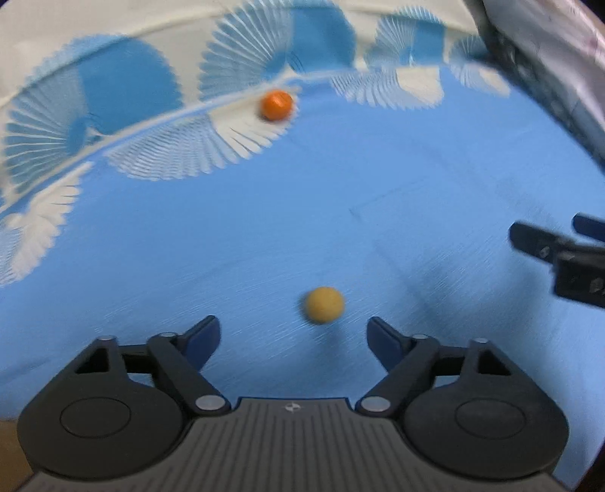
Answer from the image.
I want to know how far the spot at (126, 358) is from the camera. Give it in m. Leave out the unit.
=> 0.081
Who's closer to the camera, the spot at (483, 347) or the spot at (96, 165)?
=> spot at (483, 347)
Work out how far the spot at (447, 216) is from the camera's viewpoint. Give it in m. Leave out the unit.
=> 0.233
